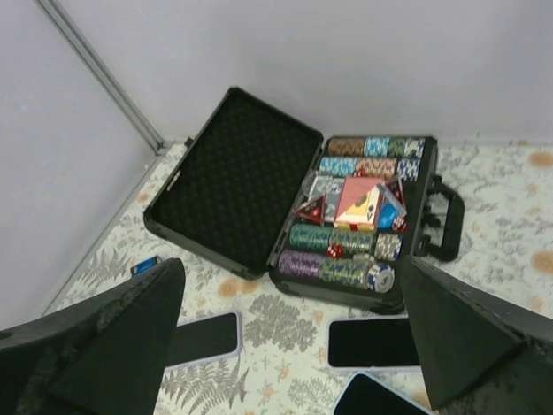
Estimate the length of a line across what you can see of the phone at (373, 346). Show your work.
Physical size ≈ 7.1 cm
Edge pixels: (373, 317), (373, 369)
Apparent size = 369 - 317 = 52 px
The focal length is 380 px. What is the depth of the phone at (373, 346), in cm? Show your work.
Depth = focal length * physical size / apparent size = 380 * 7.1 / 52 = 51.9 cm
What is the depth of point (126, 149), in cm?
101.8
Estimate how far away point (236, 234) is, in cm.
63.8
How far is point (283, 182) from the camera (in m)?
0.707
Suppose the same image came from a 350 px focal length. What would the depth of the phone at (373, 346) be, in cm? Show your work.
Depth = focal length * physical size / apparent size = 350 * 7.1 / 52 = 47.8 cm
